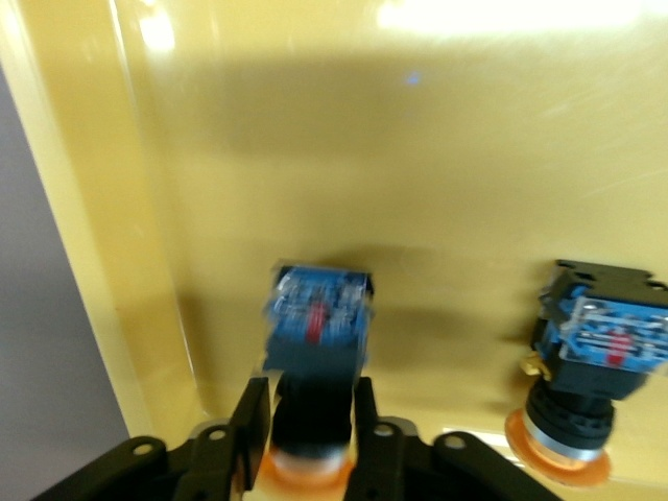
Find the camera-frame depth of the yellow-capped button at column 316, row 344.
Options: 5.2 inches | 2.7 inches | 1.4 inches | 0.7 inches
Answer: 5.2 inches
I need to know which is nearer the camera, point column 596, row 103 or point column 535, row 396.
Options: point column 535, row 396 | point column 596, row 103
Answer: point column 596, row 103
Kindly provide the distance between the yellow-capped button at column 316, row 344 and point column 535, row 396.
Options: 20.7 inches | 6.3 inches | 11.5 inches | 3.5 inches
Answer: 3.5 inches
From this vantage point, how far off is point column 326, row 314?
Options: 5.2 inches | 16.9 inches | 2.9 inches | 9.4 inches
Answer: 5.2 inches
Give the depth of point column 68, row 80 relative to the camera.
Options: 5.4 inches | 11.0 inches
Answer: 5.4 inches
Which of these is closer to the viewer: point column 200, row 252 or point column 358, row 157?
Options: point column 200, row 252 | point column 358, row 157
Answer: point column 358, row 157
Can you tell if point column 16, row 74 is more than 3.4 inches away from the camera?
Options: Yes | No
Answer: Yes
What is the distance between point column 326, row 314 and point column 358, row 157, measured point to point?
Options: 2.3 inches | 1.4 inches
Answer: 2.3 inches
